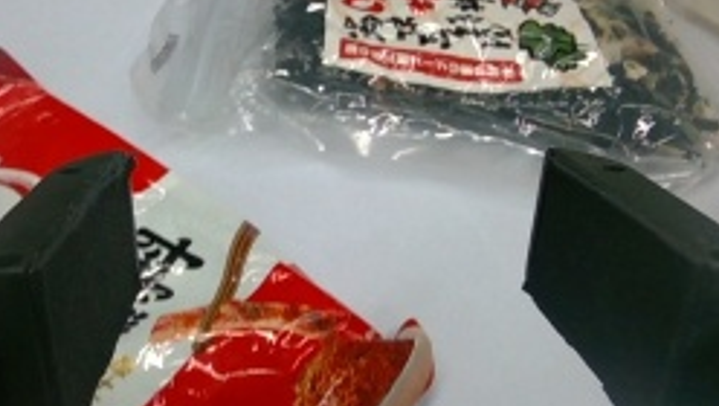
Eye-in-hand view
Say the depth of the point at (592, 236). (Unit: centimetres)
9.5 centimetres
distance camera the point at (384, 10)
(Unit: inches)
11.6 inches
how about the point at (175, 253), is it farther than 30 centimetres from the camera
No
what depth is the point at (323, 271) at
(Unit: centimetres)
21.1 centimetres
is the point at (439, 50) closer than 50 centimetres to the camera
Yes
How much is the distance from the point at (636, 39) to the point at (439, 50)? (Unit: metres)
0.094 metres
